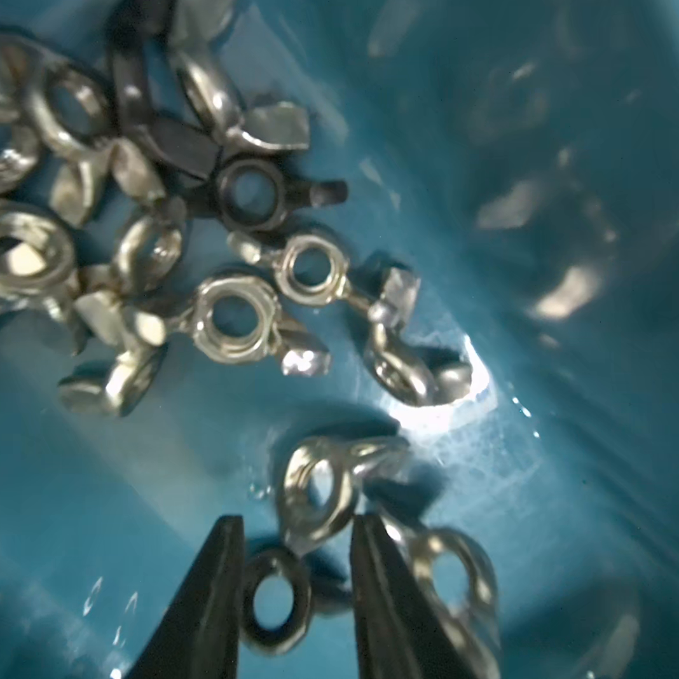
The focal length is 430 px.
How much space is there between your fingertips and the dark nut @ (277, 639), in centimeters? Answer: 3.1 centimeters
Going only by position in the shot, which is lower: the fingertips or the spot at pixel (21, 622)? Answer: the spot at pixel (21, 622)
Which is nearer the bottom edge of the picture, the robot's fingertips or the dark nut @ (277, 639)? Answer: the dark nut @ (277, 639)
